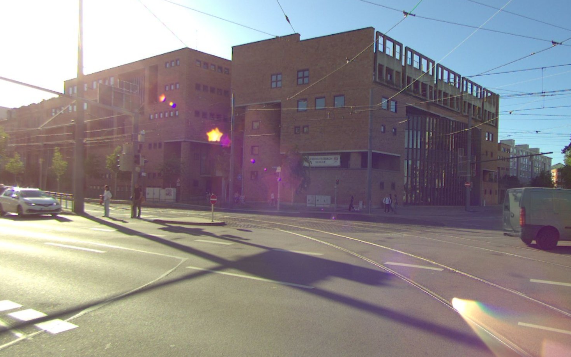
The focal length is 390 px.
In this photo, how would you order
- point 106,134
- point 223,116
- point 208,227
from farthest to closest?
1. point 106,134
2. point 223,116
3. point 208,227

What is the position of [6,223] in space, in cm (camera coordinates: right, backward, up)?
(-1230, -1774, -193)

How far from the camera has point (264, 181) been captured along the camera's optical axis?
52.2 meters

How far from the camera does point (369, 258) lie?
8.82 meters

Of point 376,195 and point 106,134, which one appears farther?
point 106,134

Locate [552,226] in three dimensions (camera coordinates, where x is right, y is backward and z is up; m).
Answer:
(7.99, -11.11, -1.37)

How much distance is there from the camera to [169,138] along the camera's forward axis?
58.1 metres

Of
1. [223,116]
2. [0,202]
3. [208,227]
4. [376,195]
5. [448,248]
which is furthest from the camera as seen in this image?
[223,116]

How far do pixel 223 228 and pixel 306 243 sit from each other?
512 centimetres

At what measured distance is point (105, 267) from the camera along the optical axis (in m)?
7.81

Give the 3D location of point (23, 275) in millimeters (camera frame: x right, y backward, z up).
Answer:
(-4681, -7134, -1674)

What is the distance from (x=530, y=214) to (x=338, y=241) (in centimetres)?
569

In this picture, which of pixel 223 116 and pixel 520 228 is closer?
pixel 520 228

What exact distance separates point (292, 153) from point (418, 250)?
3255 centimetres

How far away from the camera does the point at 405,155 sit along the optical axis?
4893 centimetres

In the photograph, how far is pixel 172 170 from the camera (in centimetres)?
5260

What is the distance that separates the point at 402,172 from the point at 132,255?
143ft

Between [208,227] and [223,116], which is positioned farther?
[223,116]

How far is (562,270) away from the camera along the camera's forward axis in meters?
7.40

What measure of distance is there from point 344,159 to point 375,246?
43.8 metres

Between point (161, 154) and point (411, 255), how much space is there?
54.4 m

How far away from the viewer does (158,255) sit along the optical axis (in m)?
9.09

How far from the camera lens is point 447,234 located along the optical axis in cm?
1450
